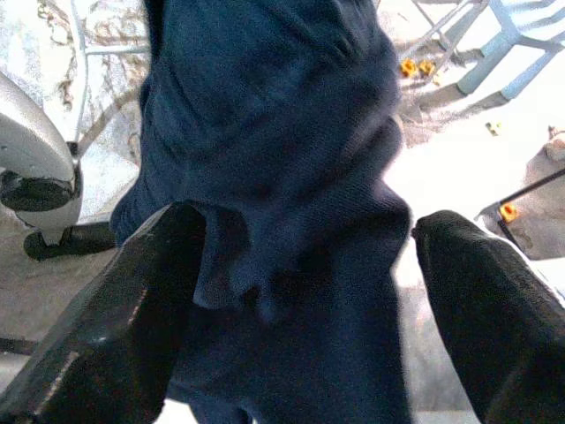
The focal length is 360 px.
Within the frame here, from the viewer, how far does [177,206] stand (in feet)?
0.30

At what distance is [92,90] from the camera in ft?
3.03

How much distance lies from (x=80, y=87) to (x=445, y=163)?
104.6 cm

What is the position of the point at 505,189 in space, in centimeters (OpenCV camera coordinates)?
(71.6, -6.1, 114.8)

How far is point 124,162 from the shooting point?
34.32 inches

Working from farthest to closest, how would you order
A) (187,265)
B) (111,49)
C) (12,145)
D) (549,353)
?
(111,49), (12,145), (187,265), (549,353)

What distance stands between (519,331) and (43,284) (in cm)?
88.1

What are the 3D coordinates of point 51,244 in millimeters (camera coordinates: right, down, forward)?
(-478, 74, 745)

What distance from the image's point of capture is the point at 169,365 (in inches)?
2.86

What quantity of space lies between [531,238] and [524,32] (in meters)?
0.64

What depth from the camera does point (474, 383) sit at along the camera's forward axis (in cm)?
7.3

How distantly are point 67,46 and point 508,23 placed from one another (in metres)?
1.32

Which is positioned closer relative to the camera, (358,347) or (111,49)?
(358,347)

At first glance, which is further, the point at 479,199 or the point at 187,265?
the point at 479,199

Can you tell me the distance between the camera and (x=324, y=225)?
0.09 metres

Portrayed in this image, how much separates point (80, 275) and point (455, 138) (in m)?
1.15

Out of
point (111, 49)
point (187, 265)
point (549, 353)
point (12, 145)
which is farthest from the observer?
point (111, 49)

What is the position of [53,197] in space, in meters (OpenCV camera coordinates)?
(-0.291, -0.014, 0.457)

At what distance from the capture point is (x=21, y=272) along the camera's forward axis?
2.453ft

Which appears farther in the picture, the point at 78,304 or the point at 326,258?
the point at 326,258

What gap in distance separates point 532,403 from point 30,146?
447 millimetres

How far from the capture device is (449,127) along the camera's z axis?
3.949 feet

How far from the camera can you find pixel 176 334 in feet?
0.25
